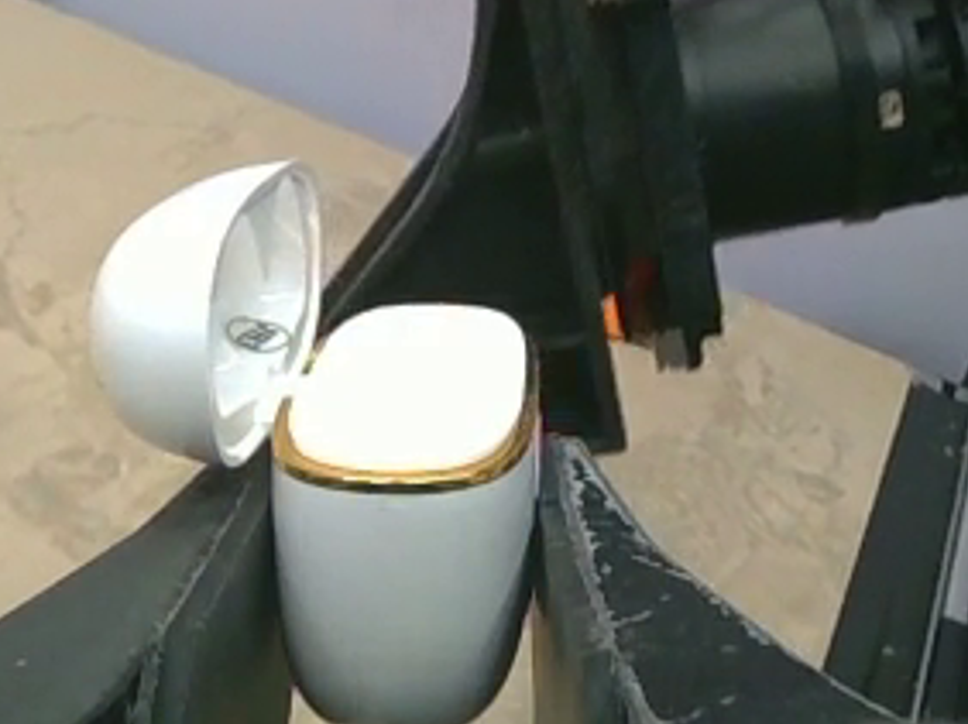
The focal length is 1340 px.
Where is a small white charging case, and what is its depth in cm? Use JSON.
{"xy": [403, 423], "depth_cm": 11.3}
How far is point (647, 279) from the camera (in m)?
0.269
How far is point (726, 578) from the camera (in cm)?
54.5
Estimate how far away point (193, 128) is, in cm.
78.5
